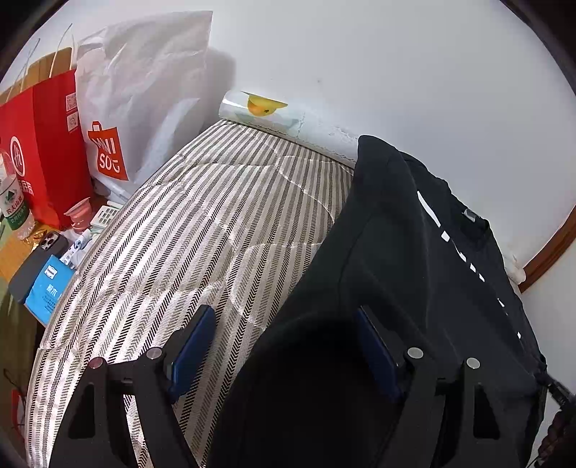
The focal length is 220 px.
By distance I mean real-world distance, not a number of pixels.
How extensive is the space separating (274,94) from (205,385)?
1.171 ft

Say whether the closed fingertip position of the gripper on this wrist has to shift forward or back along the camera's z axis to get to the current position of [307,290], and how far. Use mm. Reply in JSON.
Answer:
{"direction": "back", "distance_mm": 21}

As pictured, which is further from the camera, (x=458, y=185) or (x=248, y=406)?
(x=458, y=185)

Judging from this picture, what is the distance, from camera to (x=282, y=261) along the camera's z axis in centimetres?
15.9

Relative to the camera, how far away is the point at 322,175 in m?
0.25

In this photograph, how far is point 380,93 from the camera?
0.25 meters

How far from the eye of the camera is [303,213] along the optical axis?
199 mm

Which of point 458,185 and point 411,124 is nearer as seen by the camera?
point 411,124

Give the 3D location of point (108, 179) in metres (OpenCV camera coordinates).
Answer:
(-0.287, -0.111, 0.260)

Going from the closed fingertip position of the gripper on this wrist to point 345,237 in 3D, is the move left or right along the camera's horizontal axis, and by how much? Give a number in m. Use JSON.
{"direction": "right", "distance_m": 0.035}

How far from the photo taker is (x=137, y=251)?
12.3cm

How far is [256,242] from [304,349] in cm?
8.5

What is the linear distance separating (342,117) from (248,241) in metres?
0.26

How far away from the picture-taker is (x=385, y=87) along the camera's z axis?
9.43 inches

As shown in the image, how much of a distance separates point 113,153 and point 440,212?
48.1 centimetres

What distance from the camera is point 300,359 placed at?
107 mm

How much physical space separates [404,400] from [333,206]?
196mm

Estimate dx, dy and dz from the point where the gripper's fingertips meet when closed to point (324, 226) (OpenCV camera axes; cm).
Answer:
(3.5, -5.5, 6.9)

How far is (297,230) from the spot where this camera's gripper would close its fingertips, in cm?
7.3

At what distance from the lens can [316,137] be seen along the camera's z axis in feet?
0.88

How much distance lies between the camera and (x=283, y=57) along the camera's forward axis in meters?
0.23

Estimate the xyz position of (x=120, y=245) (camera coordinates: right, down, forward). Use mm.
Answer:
(-113, -2, 120)

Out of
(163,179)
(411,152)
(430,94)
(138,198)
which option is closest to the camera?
(138,198)

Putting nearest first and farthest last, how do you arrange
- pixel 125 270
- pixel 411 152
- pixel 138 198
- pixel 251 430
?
pixel 251 430
pixel 125 270
pixel 138 198
pixel 411 152

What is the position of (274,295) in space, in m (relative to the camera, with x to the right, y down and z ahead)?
(-0.007, 0.030, 0.140)

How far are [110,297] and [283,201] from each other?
16.0 centimetres

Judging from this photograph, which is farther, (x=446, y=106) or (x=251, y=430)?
(x=446, y=106)
